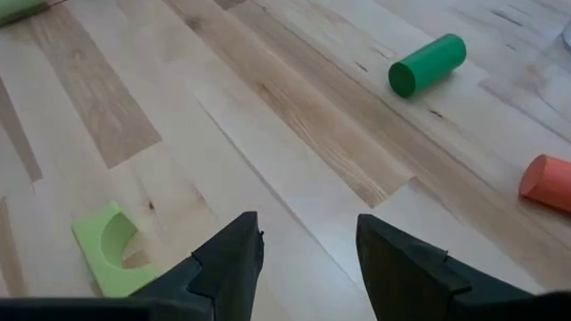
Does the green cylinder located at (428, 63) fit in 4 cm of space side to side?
yes

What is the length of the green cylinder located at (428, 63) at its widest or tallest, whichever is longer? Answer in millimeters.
approx. 68 mm

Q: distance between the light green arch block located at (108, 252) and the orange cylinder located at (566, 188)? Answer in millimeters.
approx. 281 mm

